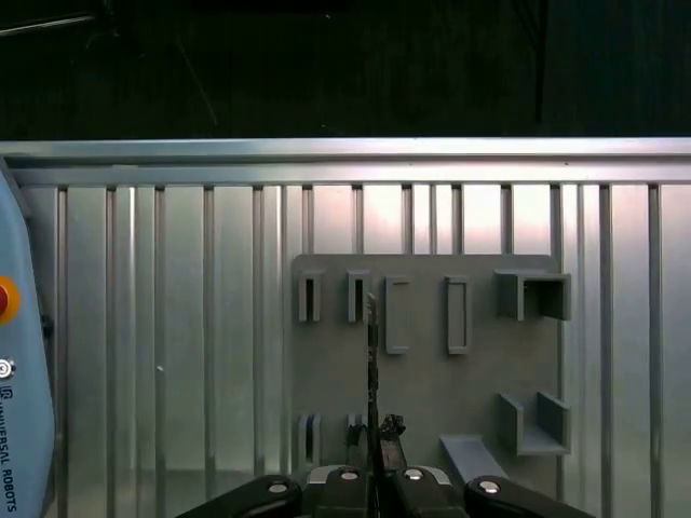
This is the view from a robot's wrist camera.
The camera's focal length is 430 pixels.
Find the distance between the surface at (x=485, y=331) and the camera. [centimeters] 33.2 cm
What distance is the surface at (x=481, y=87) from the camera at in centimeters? 112.4 cm
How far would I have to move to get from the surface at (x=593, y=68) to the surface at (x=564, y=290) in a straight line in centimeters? 112.7 cm
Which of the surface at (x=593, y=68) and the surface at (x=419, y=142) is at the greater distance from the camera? the surface at (x=593, y=68)
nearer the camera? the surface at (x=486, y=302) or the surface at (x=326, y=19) the surface at (x=486, y=302)
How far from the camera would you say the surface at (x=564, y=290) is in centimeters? 29.6 cm
